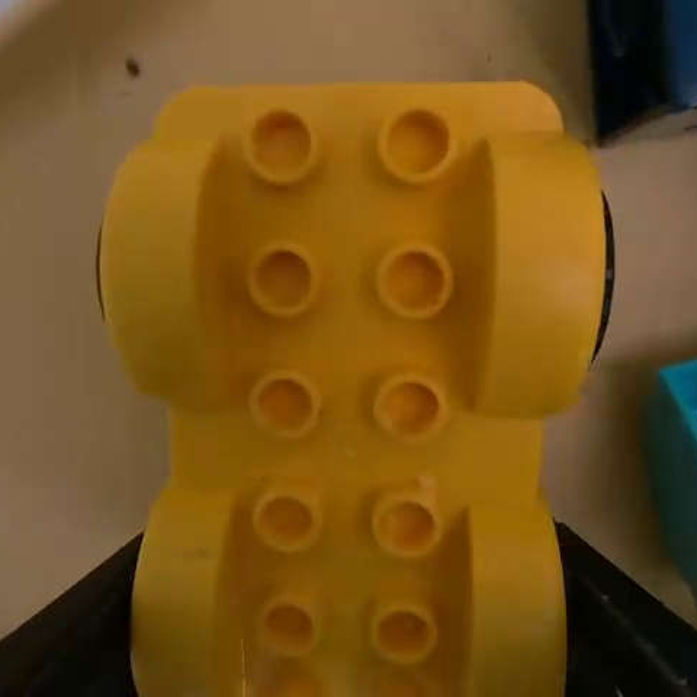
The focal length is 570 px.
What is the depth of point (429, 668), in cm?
7.4
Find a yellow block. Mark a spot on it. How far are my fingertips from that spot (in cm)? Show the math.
Where the fingertips would meet: pixel (349, 559), depth ≈ 9.5 cm
Yellow block: pixel (355, 272), depth ≈ 6.7 cm
Forward = object depth − fingertip depth = 6.7 − 9.5 = -2.8 cm
Right of the fingertips ≈ 0.1 cm
Down from the fingertips ≈ -4.4 cm
Total distance = √(forward² + right² + down²) = √((-2.8)² + 0.1² + (-4.4)²) = 5.2 cm
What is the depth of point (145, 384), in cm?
6.5
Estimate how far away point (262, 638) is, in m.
0.074
